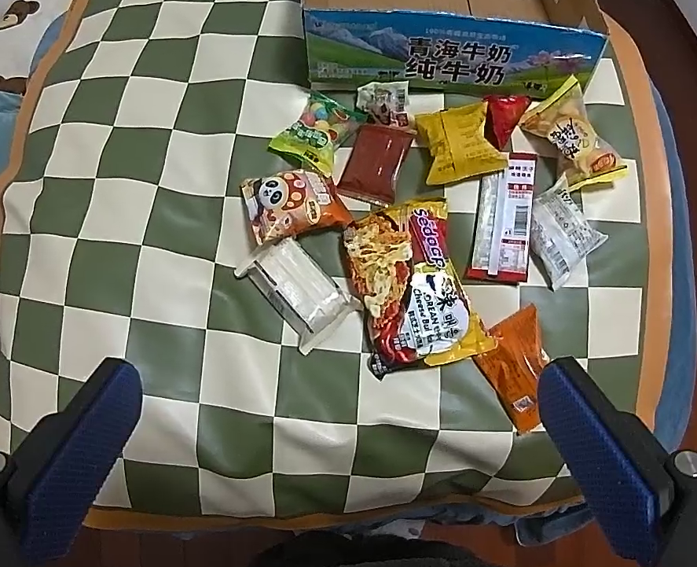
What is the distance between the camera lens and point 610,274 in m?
0.468

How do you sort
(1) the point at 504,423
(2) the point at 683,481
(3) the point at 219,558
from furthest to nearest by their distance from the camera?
1. (3) the point at 219,558
2. (1) the point at 504,423
3. (2) the point at 683,481

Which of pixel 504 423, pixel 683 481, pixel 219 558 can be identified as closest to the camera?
pixel 683 481

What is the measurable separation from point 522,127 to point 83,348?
0.528 metres

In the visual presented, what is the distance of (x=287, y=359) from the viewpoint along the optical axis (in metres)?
0.464

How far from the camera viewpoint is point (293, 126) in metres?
0.508

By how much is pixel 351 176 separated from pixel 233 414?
273 millimetres

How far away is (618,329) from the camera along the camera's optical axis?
45.9 centimetres

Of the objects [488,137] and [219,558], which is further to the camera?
[219,558]

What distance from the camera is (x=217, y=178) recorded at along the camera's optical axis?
0.497 m

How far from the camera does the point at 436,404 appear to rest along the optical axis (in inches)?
17.98

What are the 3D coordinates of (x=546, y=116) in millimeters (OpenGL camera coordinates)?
(222, 178, -483)

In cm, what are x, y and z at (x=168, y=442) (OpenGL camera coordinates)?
(-17.6, -16.3, -44.4)

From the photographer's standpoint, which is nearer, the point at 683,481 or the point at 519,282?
the point at 683,481

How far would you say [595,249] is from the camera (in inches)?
18.37

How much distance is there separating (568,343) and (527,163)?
0.192 meters

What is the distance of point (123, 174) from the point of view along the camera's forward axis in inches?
19.04

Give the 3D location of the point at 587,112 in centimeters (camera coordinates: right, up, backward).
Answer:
(28.7, 19.4, -50.1)

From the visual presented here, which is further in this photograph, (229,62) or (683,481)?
(229,62)

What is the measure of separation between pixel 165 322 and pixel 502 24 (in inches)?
17.57

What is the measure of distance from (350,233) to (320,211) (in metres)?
0.038

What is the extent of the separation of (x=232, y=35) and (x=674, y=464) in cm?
61.9

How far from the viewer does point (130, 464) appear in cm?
44.4
